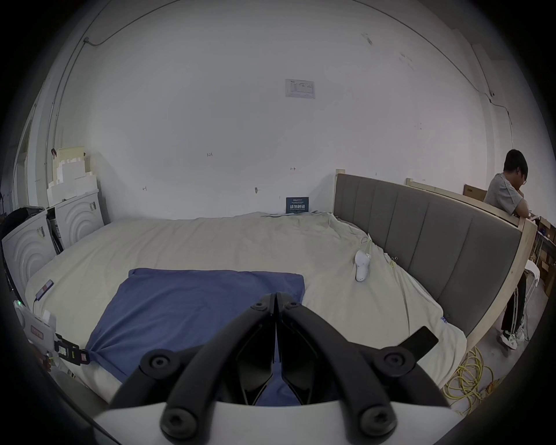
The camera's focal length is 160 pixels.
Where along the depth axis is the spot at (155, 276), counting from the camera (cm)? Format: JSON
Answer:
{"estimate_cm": 47.2}
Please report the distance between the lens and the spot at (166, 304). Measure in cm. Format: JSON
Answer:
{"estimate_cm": 37.6}
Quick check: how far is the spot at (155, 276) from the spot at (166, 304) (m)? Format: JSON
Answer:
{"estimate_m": 0.160}
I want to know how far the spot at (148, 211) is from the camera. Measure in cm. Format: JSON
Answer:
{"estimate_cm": 116.3}
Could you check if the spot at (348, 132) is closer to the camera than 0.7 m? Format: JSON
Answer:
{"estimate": false}
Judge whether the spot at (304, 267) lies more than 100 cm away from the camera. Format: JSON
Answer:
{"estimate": false}
